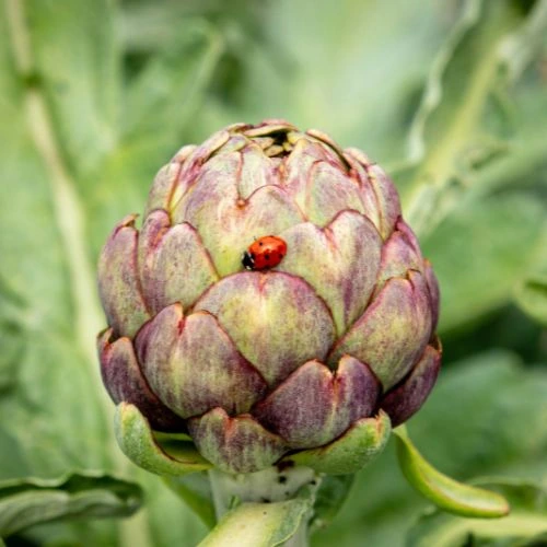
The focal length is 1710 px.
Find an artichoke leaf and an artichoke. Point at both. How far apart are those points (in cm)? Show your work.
Artichoke leaf: at (446, 485), depth ≈ 31.5 cm
Artichoke: at (276, 316), depth ≈ 28.0 cm
Offset across the image ≈ 4.5 cm
Depth offset = 31.5 - 28.0 = 3.5 cm
Total distance = √(offset across the image² + depth offset²) = √(4.5² + 3.5²) = 5.7 cm
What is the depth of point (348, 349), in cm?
28.5
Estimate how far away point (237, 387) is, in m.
0.28
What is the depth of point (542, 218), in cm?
44.5
